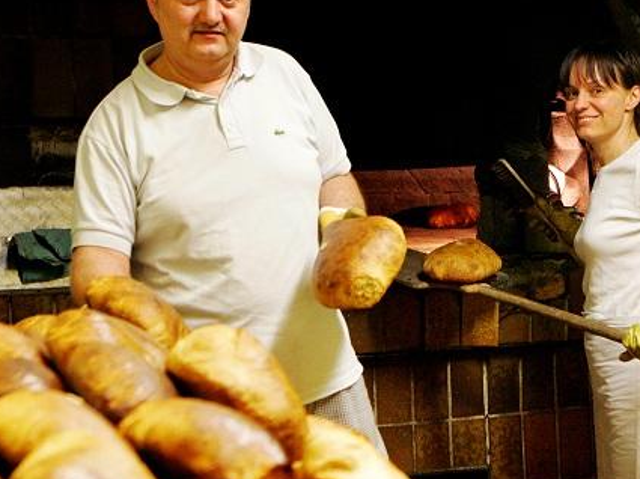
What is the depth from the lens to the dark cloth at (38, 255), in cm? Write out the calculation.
Edges: (6, 255), (71, 255)
True size parallel to the image plane ≈ 21.0 cm
Size in pixels = 71 - 6 = 65 px
Focal length ≈ 1060 px
Distance = focal length × true size / size in pixels = 1060 × 21.0 / 65 = 342.5 cm
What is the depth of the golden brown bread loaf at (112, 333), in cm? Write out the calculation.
Edges: (45, 345), (163, 352)
True size parallel to the image plane ≈ 12.9 cm
Size in pixels = √((163 - 45)² + (352 - 345)²) = 118 px
Distance = focal length × true size / size in pixels = 1060 × 12.9 / 118 = 115.9 cm
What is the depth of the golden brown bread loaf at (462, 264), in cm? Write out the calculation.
Edges: (422, 270), (501, 259)
True size parallel to the image plane ≈ 21.1 cm
Size in pixels = √((501 - 422)² + (270 - 259)²) = 80 px
Distance = focal length × true size / size in pixels = 1060 × 21.1 / 80 = 279.6 cm
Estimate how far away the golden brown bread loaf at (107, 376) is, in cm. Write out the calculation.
Edges: (54, 360), (174, 394)
True size parallel to the image plane ≈ 12.6 cm
Size in pixels = √((174 - 54)² + (394 - 360)²) = 125 px
Distance = focal length × true size / size in pixels = 1060 × 12.6 / 125 = 106.8 cm
